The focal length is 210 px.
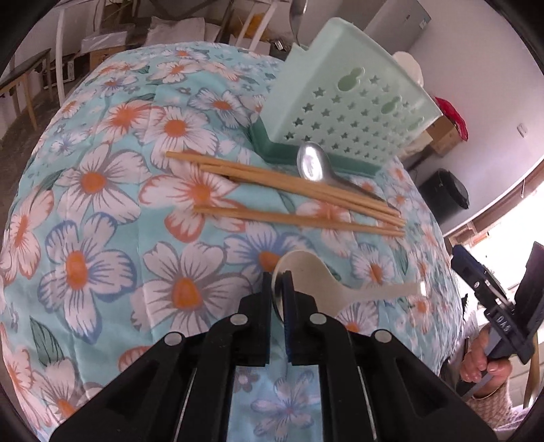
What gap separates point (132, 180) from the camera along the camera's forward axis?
10.7 cm

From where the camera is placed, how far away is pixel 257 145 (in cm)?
18.2

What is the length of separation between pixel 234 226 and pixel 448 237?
2.112 meters

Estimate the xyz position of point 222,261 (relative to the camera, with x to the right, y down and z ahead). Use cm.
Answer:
(-2.8, 1.8, 11.5)

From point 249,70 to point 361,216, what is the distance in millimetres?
269

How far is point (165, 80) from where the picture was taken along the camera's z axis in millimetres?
162

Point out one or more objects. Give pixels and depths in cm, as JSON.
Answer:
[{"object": "metal spoon", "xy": [311, 165], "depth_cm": 17.9}, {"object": "cream plastic rice paddle", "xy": [326, 282], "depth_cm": 13.8}]

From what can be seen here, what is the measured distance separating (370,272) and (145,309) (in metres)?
0.164

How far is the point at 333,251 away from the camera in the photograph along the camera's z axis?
15.5cm

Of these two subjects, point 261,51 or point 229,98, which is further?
point 261,51

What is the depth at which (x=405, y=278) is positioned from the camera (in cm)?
17.8

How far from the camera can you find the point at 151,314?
0.085 meters

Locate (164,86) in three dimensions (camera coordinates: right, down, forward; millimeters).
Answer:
(-110, -146, 156)

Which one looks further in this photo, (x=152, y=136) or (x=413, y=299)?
(x=413, y=299)

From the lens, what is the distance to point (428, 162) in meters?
1.346

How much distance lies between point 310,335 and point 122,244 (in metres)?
0.102

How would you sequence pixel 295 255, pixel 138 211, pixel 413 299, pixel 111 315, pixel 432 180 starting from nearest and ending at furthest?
1. pixel 111 315
2. pixel 138 211
3. pixel 295 255
4. pixel 413 299
5. pixel 432 180

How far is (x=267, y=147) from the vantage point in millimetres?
174
